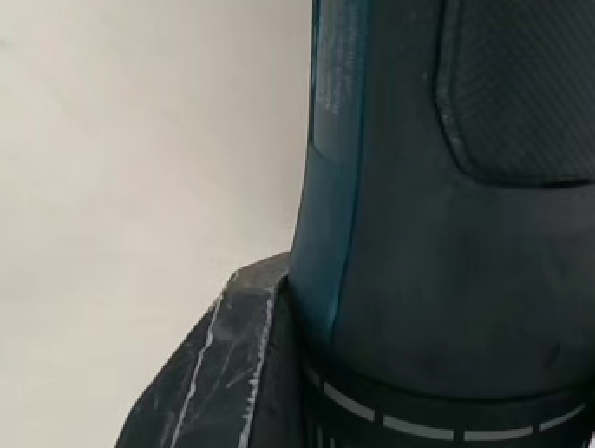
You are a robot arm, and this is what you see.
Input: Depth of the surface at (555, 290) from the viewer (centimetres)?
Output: around 6.6 cm
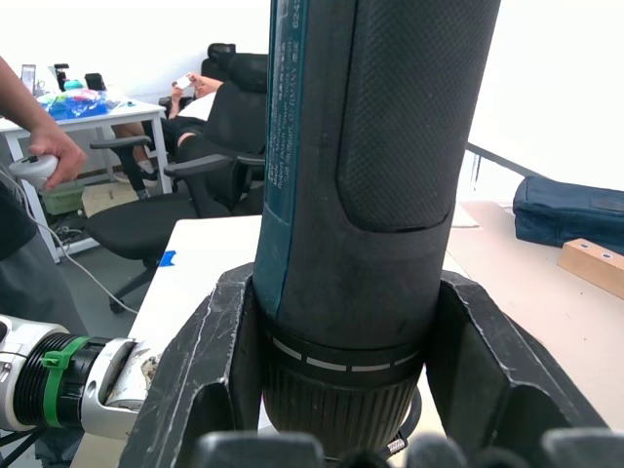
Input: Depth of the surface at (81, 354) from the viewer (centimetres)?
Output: around 23.4 cm
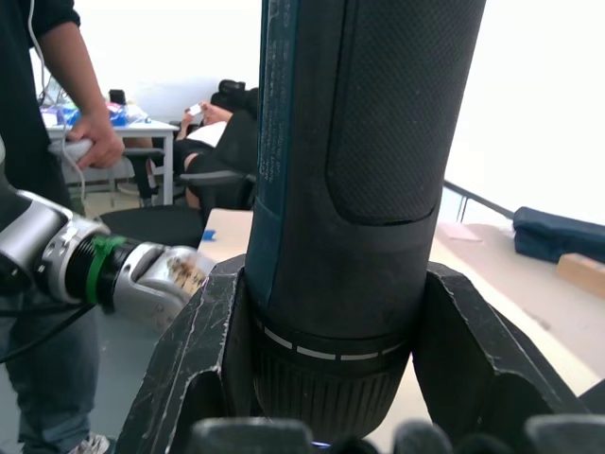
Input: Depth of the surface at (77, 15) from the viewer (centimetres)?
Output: around 68.1 cm
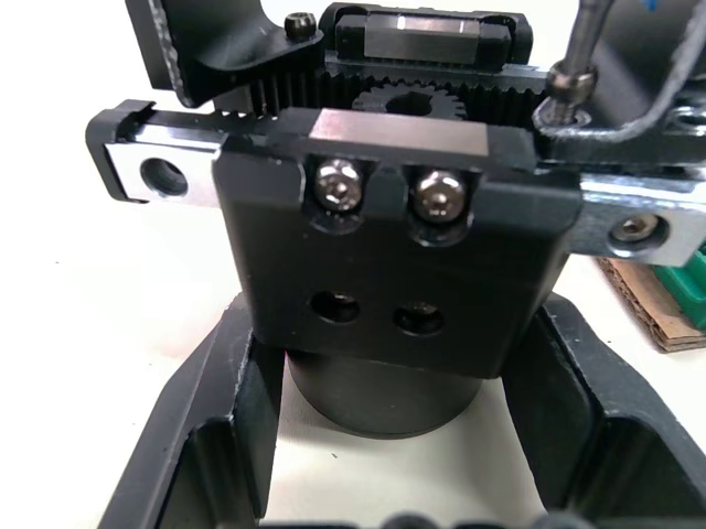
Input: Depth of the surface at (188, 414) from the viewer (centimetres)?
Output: around 5.8 cm
